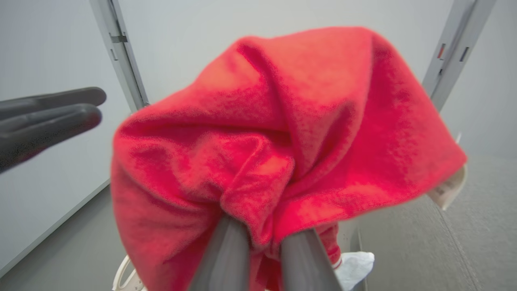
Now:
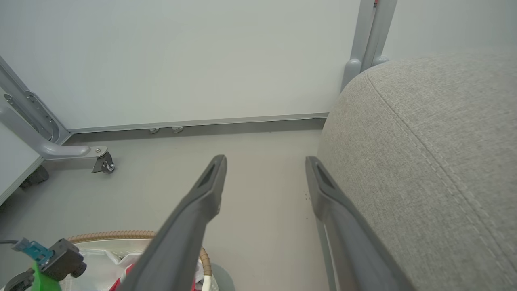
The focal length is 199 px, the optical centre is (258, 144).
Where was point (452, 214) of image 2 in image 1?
[450, 255]
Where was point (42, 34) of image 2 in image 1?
[177, 71]
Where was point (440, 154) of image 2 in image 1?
[449, 224]
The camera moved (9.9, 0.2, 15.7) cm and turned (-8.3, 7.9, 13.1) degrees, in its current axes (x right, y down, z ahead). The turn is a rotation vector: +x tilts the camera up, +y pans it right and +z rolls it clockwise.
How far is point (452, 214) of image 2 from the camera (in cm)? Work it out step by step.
Same point in image 1: (450, 255)
Lens distortion: too large to triangulate
Depth by eye ≈ 11.9 cm
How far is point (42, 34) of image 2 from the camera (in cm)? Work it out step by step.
Same point in image 1: (177, 71)
Lens distortion: too large to triangulate
Depth by eye ≈ 46.3 cm
